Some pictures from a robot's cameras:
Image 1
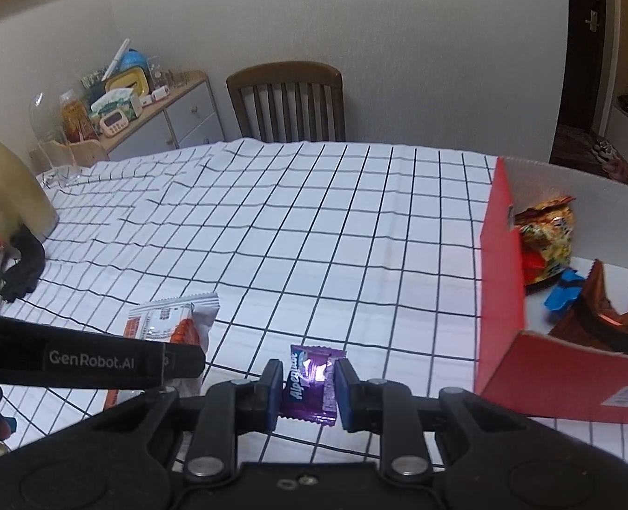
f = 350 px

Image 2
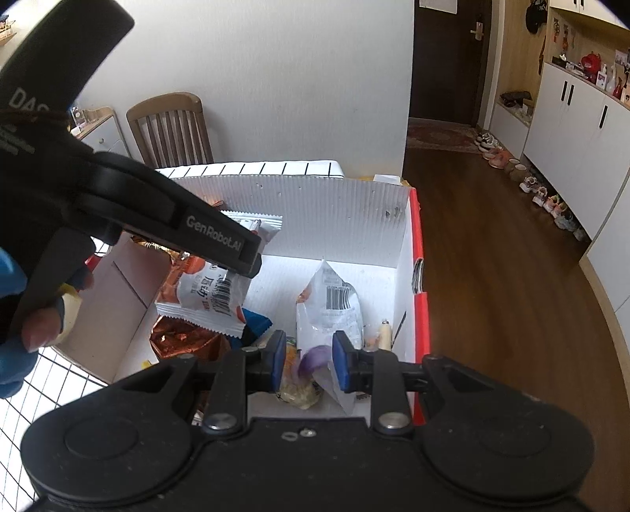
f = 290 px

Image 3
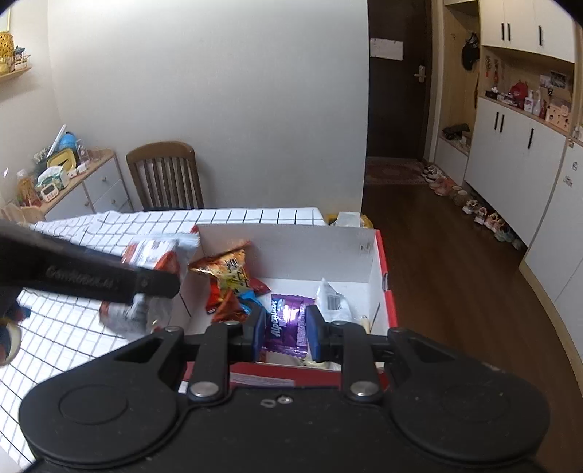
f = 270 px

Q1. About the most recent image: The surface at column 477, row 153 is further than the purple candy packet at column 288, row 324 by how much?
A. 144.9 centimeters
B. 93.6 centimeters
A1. A

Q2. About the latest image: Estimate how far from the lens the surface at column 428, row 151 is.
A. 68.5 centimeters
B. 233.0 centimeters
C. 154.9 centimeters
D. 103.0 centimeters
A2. B

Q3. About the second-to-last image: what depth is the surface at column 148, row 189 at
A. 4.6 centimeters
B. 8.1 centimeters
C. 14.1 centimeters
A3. B

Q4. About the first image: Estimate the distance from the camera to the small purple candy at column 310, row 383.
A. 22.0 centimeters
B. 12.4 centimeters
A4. B

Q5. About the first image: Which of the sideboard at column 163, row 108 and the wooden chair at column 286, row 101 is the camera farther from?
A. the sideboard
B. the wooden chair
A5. B

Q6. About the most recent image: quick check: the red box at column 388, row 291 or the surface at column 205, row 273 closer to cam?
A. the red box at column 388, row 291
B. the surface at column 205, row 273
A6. A

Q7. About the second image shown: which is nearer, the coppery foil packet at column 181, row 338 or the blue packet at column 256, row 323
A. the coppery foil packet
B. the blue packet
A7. A

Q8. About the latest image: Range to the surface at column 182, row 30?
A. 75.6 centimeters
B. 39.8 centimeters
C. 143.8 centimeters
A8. A

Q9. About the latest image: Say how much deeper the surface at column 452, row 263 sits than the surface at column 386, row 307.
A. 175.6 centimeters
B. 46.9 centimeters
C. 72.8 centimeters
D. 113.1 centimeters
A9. D

